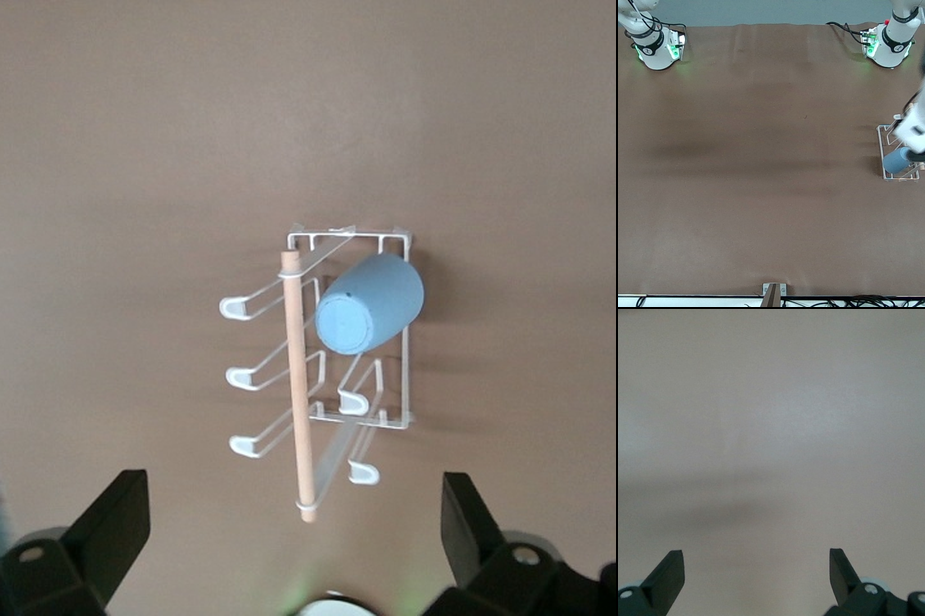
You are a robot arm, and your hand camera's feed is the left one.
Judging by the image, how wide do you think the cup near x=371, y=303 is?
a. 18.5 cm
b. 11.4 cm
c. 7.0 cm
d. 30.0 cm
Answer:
c
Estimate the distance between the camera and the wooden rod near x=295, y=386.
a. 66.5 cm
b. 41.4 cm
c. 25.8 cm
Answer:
b
